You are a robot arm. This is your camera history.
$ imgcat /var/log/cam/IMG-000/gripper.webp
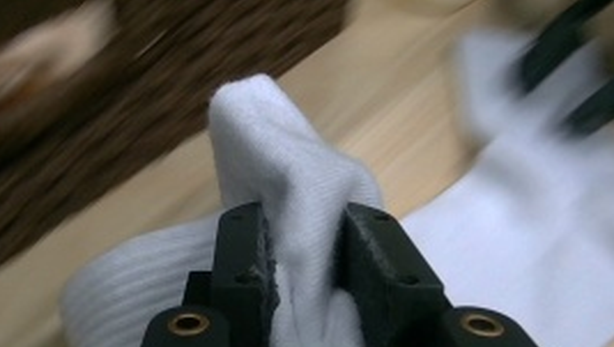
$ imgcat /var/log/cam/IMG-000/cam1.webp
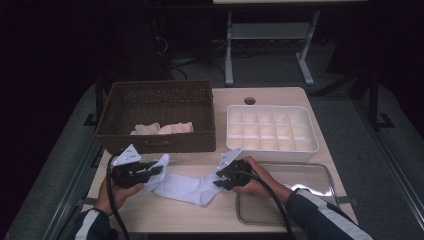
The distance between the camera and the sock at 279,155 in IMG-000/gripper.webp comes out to 115 mm.
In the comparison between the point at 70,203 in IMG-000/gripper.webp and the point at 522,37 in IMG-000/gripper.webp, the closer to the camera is the point at 70,203 in IMG-000/gripper.webp.
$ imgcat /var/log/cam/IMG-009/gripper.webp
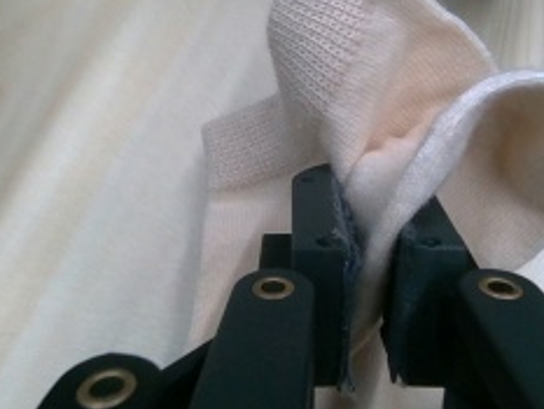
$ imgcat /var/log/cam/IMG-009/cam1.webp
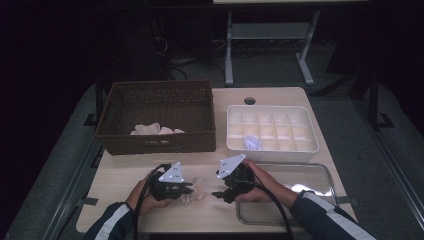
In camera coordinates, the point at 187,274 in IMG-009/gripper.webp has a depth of 137 mm.
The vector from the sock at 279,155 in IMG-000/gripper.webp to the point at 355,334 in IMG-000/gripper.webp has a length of 45 mm.
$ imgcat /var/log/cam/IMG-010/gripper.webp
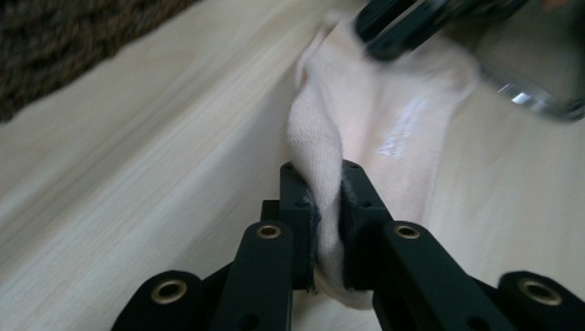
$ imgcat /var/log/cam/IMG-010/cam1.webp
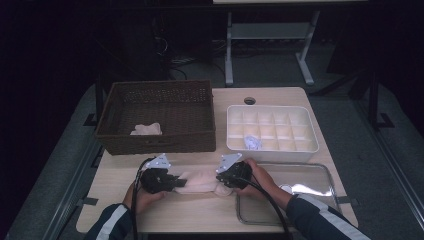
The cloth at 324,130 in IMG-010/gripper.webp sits 110 mm from the camera.
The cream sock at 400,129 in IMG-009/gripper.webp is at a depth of 94 mm.
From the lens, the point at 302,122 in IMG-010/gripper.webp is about 114 mm away.
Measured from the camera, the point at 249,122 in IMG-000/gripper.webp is 122 mm away.
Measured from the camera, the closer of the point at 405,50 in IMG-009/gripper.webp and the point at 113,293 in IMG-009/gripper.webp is the point at 405,50 in IMG-009/gripper.webp.
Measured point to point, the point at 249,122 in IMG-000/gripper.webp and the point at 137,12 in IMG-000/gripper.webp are 65 mm apart.
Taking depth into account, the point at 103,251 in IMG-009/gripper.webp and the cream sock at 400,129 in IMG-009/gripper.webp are 89 mm apart.
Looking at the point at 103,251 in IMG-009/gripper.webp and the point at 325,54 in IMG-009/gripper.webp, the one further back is the point at 103,251 in IMG-009/gripper.webp.
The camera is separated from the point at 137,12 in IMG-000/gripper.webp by 157 mm.
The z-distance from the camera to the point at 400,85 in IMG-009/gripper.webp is 90 mm.
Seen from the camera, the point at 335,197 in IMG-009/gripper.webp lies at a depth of 89 mm.
